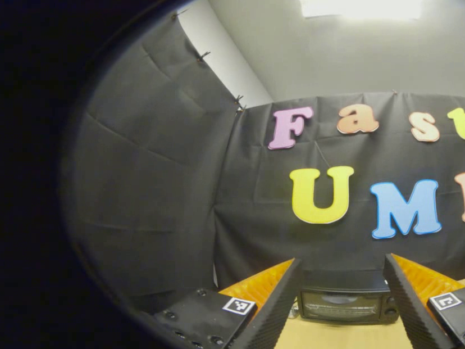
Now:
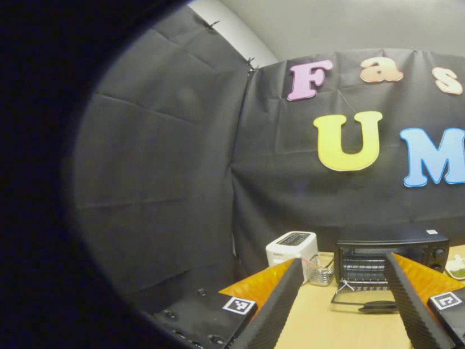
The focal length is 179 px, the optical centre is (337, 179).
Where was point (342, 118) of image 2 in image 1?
[316, 173]
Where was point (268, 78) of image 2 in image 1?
[253, 122]
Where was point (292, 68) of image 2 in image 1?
[275, 113]
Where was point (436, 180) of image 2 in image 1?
[404, 232]
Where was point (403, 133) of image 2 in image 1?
[374, 188]
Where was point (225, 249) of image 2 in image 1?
[206, 280]
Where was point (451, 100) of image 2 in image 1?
[426, 148]
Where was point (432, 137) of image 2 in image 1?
[403, 191]
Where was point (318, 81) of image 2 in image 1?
[297, 131]
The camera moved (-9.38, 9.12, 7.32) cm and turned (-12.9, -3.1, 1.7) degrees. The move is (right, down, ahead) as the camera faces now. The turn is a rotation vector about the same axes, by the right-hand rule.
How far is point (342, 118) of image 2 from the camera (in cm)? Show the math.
In image 1: (316, 173)
Lens distortion: too large to triangulate
Depth ≈ 89.1 cm
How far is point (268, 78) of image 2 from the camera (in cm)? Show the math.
In image 1: (253, 122)
Lens distortion: too large to triangulate
Depth ≈ 104.8 cm
